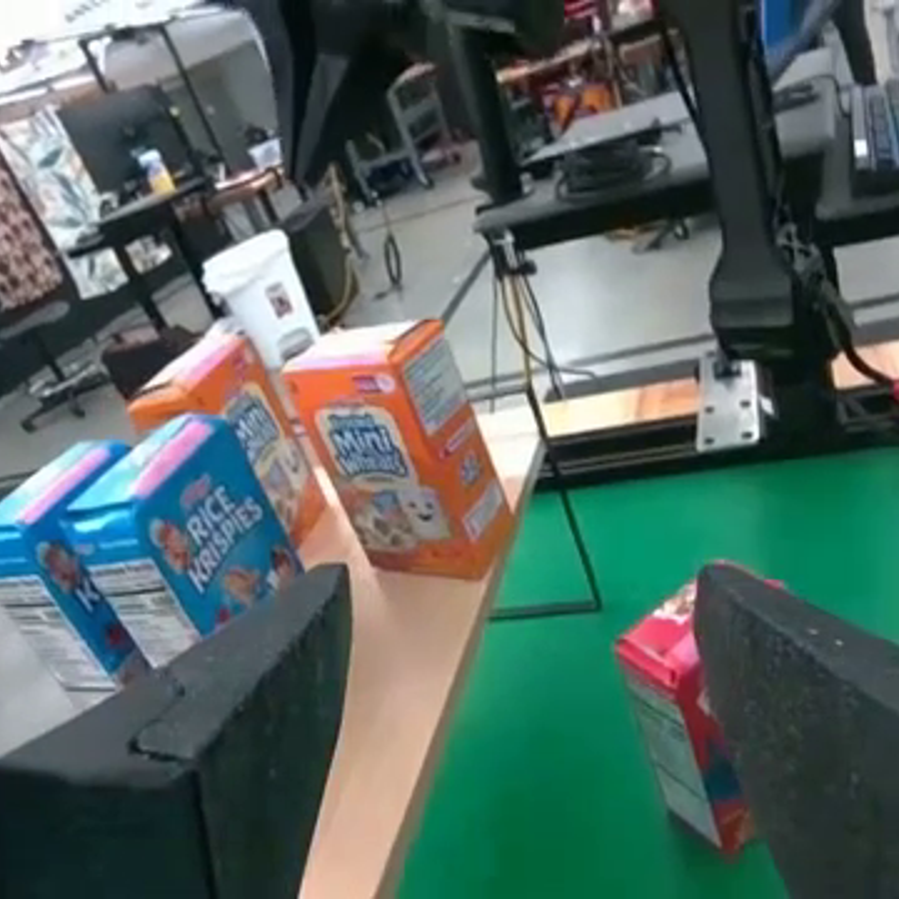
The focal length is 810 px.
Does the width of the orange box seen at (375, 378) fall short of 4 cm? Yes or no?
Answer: No.
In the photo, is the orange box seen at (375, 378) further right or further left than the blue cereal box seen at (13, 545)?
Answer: right
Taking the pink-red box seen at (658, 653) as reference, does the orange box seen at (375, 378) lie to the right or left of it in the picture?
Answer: left
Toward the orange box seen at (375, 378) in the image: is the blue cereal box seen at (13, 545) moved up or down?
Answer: up
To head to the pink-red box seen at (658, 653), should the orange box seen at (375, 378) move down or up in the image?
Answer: down
